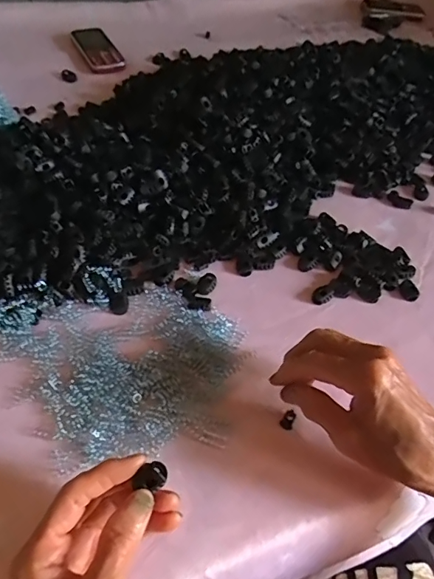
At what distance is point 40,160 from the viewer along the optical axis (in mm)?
477

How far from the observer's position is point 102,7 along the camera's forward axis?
2.643ft

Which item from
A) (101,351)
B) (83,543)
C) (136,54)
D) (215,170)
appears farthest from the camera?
(136,54)

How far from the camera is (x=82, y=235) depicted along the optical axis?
0.441 meters

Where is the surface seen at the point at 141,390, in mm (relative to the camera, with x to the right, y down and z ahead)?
(-60, 80, 356)

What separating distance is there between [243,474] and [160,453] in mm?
63

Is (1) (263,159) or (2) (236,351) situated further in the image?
(1) (263,159)

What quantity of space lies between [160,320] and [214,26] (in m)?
0.627

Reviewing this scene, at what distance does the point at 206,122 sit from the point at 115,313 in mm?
259

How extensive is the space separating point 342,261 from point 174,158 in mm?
214

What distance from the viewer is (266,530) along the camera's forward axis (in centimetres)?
30.9

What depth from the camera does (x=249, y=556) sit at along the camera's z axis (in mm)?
301

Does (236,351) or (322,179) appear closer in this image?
(236,351)

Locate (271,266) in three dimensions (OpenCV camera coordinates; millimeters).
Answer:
(56, -23, 458)

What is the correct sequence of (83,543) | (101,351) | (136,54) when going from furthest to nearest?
(136,54)
(101,351)
(83,543)

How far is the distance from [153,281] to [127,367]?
0.098 meters

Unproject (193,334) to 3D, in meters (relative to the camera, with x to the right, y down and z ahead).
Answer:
(-0.020, 0.039, 0.393)

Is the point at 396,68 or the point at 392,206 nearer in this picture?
the point at 392,206

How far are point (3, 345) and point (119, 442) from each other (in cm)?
13.3

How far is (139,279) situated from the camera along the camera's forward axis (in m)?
0.433

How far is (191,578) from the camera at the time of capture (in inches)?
11.34

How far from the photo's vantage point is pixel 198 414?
0.353m

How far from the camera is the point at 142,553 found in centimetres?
28.9
